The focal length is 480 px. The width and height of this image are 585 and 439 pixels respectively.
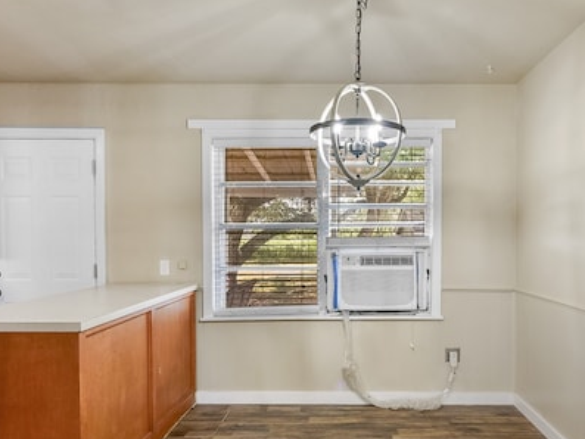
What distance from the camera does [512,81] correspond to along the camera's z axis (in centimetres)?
360

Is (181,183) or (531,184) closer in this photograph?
(531,184)

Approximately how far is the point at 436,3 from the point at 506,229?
190 cm

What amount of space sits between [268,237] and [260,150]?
2.29 feet

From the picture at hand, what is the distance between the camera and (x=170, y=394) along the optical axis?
3.30 metres

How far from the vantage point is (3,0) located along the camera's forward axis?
2.77 metres

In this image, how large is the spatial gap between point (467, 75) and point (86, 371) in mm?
3107

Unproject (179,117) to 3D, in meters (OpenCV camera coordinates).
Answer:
(-0.86, -0.79, 3.99)

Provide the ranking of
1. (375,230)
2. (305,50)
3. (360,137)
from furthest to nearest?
(375,230) → (305,50) → (360,137)

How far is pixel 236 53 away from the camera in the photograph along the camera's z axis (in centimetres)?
331

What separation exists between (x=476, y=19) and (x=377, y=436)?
2.62 metres

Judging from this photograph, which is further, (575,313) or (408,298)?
(408,298)

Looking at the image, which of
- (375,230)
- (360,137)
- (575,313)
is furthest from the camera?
(375,230)

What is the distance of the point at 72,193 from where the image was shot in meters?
4.06

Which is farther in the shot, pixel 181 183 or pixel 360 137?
pixel 181 183

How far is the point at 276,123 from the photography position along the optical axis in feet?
12.7

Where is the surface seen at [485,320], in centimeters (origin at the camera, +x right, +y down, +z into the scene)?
(155, 81, 362)

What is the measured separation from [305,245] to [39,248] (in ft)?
6.84

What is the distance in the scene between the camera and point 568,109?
2.73 meters

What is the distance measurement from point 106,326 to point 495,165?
2.95m

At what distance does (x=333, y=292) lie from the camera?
379 cm

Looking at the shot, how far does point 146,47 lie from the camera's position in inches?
130

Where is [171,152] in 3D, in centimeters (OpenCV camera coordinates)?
(-93, -52, 399)
